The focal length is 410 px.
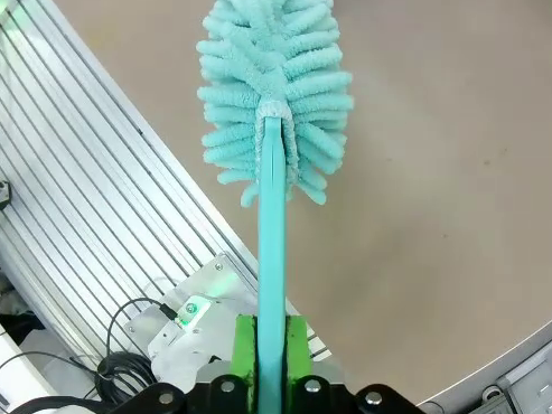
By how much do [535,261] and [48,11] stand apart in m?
0.789

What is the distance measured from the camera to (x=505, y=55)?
0.353m

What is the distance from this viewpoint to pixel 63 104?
0.578m

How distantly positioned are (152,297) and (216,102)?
0.543 meters

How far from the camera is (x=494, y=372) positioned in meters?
1.363

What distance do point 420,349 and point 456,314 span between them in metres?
0.060

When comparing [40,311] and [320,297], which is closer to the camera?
[320,297]

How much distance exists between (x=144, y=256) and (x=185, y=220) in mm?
97

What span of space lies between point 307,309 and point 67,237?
440mm

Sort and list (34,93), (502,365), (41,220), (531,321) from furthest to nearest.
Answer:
(502,365)
(41,220)
(34,93)
(531,321)

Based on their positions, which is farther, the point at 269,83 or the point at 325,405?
the point at 269,83

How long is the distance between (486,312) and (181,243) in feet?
1.429

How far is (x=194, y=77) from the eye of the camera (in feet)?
1.328

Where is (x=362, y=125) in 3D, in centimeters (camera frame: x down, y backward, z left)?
(-8.1, -39.4, -8.7)

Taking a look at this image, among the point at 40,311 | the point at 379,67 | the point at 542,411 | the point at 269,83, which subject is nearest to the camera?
the point at 269,83

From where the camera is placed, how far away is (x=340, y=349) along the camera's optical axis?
1.493 ft

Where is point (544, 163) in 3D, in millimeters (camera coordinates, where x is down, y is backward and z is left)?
(-49, -372, -294)

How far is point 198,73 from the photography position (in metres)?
0.403

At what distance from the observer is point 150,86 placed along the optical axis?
0.413 metres

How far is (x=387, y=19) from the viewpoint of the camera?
0.364m

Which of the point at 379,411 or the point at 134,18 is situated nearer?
the point at 379,411

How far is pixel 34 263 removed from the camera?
65.8cm

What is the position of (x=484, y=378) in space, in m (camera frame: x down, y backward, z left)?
(0.674, -1.376, -0.850)
